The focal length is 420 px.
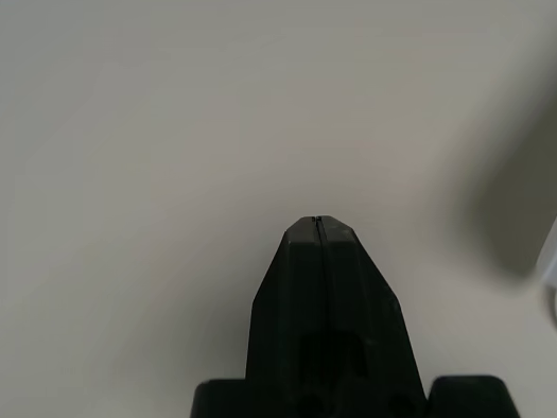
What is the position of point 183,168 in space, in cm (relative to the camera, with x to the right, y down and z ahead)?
(-4.6, -2.0, 20.3)

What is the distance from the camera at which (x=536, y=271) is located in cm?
15.9

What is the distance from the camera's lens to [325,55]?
217mm

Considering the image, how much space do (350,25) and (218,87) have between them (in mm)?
78

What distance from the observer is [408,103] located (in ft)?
0.651

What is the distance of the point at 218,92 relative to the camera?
0.218m

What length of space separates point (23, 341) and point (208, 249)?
88 millimetres

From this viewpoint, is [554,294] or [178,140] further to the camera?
[178,140]

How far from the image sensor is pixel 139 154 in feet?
0.689

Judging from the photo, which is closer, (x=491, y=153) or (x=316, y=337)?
(x=316, y=337)

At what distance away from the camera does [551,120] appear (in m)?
0.183

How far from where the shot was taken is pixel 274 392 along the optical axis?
6.4 cm

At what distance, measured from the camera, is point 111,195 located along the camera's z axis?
0.203m

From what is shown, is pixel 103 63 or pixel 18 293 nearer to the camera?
pixel 18 293

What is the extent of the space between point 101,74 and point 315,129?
127mm

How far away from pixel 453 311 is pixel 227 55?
0.553 ft

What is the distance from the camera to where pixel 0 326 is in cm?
18.4

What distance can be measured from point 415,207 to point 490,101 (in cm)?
6.5

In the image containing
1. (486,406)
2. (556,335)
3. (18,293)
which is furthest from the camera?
(18,293)

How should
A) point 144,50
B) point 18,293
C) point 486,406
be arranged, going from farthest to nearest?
1. point 144,50
2. point 18,293
3. point 486,406

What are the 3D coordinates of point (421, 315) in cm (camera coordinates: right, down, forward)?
(5.5, 4.1, 15.9)

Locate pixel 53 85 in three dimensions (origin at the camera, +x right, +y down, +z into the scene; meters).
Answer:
(-0.127, -0.070, 0.239)

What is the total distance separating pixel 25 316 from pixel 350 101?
178 mm
